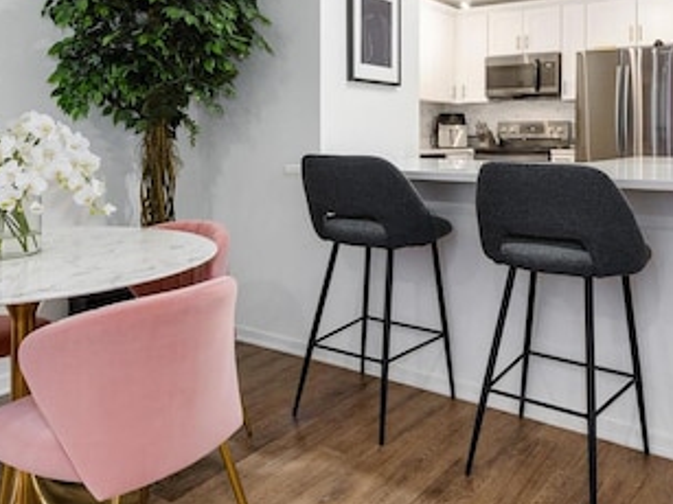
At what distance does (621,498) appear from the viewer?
2.02m

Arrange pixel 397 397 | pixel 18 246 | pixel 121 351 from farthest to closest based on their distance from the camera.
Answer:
pixel 397 397 > pixel 18 246 > pixel 121 351

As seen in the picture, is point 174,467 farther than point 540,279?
No

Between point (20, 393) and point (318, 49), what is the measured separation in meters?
1.78

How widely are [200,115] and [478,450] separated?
2.20m

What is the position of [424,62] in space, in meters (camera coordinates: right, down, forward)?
(0.77, -1.66, 5.51)

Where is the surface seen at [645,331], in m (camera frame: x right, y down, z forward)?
(1.06, 0.27, 2.23)

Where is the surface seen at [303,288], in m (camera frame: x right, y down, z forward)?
(-0.14, 0.15, 3.26)

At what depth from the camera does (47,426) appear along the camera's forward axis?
60.5 inches

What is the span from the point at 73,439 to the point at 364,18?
2.33m

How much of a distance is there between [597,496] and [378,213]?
1096 millimetres

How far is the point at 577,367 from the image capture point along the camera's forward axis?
2.41 meters

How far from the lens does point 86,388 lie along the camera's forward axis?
1.37 meters

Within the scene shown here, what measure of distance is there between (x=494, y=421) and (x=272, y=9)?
2076 mm

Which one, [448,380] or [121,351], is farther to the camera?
[448,380]

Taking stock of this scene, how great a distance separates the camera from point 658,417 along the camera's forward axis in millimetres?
2250

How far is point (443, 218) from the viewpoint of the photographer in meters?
2.64

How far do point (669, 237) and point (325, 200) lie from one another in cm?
121

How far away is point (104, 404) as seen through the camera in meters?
1.40

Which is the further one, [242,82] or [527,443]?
[242,82]

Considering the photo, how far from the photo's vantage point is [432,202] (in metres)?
2.71

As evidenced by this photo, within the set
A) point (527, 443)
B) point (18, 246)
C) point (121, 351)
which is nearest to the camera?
point (121, 351)

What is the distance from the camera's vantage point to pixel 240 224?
3461 mm
